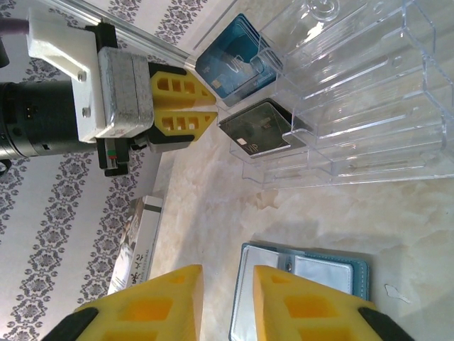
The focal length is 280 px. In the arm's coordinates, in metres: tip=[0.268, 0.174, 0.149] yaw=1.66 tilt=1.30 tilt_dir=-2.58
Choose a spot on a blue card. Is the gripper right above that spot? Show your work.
Blue card: at (230, 67)
Spot straight below the gripper: (439, 307)
Error right in the image ≈ -0.051 m
Error up in the image ≈ 0.198 m
Image right, in the arm's axes = (cos(yaw), sin(yaw)) = (cos(1.66), sin(1.66)) = (-0.089, 0.996)
Image up, in the arm's axes = (-sin(yaw), cos(yaw)) = (-0.996, -0.089)
Move = error right × image right + error up × image up = -0.051 × (-0.089, 0.996) + 0.198 × (-0.996, -0.089) = (-0.193, -0.068) m
Goal = tip + move = (0.268, 0.174) + (-0.193, -0.068) = (0.075, 0.106) m
Distance to move = √((-0.193)² + (-0.068)²) = 0.205 m
Lined up (within 0.02 m)? 0.205 ≥ 0.02, so no
